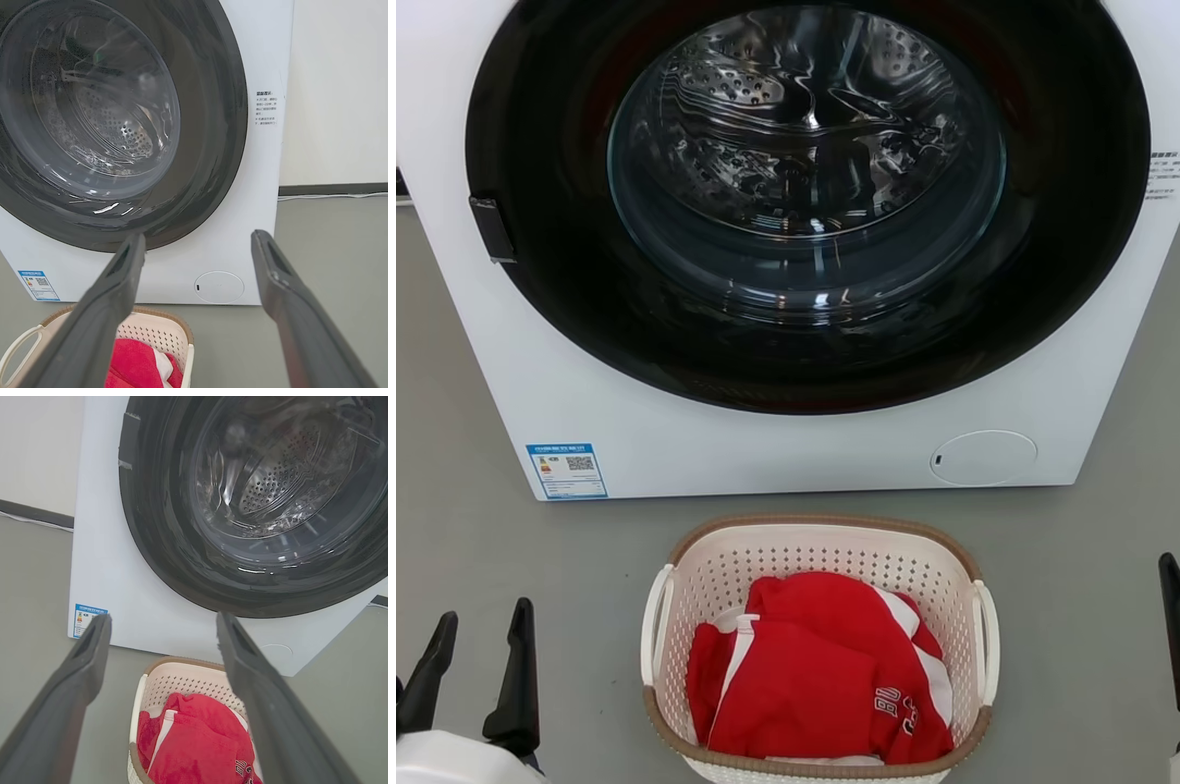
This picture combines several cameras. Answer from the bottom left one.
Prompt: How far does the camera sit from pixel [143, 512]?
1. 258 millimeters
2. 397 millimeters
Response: 2

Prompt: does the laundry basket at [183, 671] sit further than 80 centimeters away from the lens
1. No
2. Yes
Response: 1

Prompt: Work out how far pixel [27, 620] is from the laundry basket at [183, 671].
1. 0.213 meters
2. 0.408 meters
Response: 2

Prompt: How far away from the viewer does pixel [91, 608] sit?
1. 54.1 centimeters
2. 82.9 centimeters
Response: 1

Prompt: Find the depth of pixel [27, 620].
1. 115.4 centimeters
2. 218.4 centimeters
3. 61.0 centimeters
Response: 3

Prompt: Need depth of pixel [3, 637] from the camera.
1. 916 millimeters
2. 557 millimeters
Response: 2

